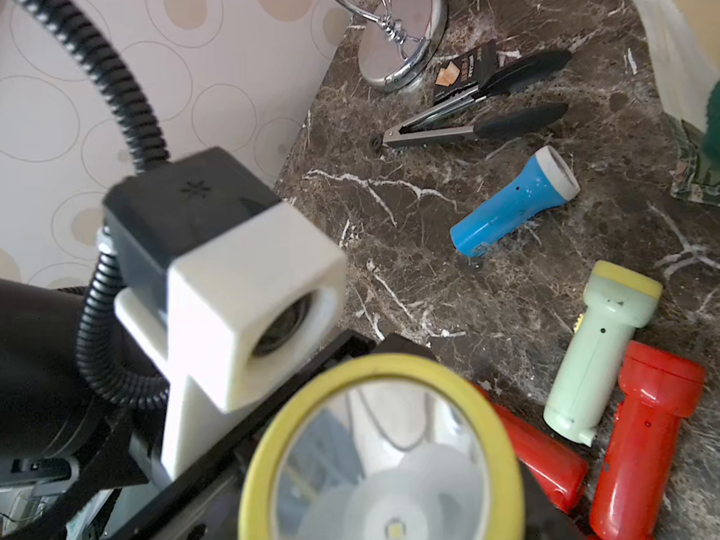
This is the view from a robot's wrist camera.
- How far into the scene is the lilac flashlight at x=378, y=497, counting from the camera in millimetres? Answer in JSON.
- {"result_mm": 79}
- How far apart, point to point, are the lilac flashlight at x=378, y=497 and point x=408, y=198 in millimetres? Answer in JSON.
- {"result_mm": 449}
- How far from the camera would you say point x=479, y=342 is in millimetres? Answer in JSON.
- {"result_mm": 405}
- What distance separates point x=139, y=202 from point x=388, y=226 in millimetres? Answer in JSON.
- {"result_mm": 444}
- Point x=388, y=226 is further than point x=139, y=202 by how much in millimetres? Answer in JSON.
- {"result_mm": 435}
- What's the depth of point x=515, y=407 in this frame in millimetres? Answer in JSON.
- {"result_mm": 368}
